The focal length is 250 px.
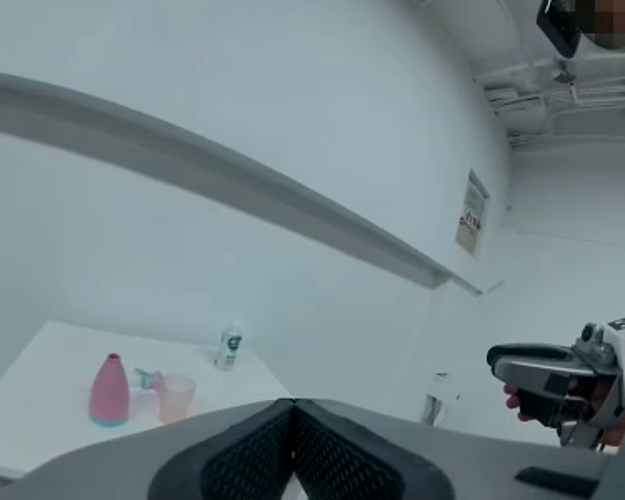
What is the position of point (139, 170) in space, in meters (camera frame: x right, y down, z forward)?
(-0.598, -0.292, 0.758)

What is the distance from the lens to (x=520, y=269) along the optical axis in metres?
1.878

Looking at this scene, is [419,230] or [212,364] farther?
[419,230]

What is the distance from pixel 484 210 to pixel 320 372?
5.968ft

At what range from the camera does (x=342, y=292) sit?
130.1 centimetres

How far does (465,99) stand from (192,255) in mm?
2063

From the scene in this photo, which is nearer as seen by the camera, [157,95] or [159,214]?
[157,95]

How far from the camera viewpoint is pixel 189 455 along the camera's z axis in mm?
54

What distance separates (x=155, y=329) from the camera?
32.38 inches

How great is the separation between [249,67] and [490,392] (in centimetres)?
266.4

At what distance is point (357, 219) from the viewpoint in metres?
1.189

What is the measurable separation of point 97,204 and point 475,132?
2.323m

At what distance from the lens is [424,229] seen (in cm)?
139.1

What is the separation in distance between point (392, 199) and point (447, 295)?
3.282ft

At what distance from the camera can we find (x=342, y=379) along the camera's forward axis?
4.532 feet

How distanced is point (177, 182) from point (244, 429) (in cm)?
94.3

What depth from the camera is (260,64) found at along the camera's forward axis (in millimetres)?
809

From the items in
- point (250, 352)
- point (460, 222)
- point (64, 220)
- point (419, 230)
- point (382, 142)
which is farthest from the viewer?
point (460, 222)

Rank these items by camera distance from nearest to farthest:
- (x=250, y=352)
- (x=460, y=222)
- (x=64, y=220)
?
(x=64, y=220) < (x=250, y=352) < (x=460, y=222)

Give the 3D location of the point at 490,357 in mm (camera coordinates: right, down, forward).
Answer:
(211, 120, 248)

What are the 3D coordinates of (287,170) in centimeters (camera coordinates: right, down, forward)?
(-8.8, -29.0, 90.4)

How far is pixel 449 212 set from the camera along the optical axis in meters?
1.532

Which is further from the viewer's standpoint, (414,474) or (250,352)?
(250,352)
